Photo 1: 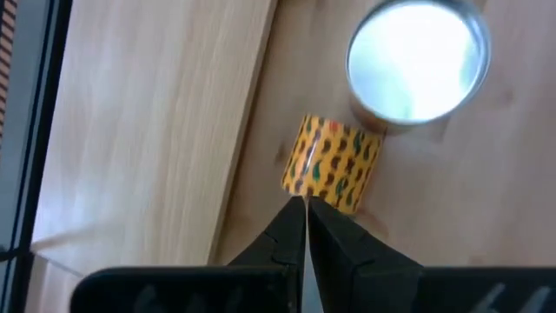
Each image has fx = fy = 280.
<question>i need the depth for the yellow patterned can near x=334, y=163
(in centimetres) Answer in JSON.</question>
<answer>{"answer_cm": 20}</answer>
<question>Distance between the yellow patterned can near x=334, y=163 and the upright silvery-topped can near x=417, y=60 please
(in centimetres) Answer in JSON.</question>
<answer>{"answer_cm": 8}</answer>
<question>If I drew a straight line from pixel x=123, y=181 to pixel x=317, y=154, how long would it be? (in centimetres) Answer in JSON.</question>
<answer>{"answer_cm": 18}</answer>
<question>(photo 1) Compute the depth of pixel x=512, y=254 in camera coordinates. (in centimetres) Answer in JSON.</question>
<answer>{"answer_cm": 22}</answer>
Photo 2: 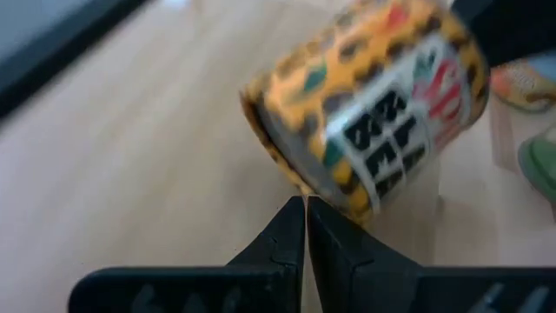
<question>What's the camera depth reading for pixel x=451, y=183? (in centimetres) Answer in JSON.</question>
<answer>{"answer_cm": 19}</answer>
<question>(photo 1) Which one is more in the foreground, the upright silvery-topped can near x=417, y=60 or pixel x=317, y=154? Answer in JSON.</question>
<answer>{"answer": "upright silvery-topped can near x=417, y=60"}</answer>
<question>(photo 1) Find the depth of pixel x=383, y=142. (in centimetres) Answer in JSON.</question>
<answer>{"answer_cm": 24}</answer>
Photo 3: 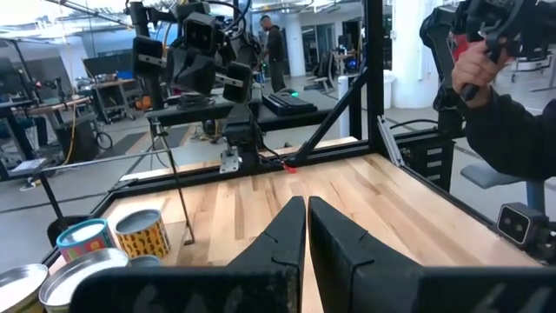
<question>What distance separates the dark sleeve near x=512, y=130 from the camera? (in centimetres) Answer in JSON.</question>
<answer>{"answer_cm": 51}</answer>
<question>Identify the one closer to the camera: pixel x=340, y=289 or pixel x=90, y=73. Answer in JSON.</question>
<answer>{"answer": "pixel x=340, y=289"}</answer>
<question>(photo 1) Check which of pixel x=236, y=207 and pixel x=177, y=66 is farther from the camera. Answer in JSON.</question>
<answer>{"answer": "pixel x=236, y=207"}</answer>
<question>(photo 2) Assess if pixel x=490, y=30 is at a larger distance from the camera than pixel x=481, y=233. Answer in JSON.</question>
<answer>{"answer": false}</answer>
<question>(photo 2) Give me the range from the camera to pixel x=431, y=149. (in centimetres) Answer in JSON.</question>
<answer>{"answer_cm": 8}</answer>
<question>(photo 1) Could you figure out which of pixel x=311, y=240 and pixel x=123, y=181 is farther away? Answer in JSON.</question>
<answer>{"answer": "pixel x=123, y=181"}</answer>
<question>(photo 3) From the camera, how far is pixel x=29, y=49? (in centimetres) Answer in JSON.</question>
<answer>{"answer_cm": 389}</answer>
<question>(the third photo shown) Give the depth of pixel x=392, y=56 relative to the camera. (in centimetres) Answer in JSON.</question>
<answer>{"answer_cm": 411}</answer>
